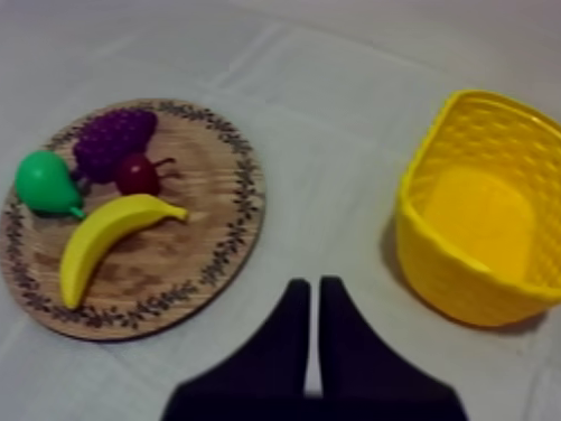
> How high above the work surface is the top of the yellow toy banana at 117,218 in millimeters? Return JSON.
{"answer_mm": 38}
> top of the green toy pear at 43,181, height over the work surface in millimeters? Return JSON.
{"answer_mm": 60}
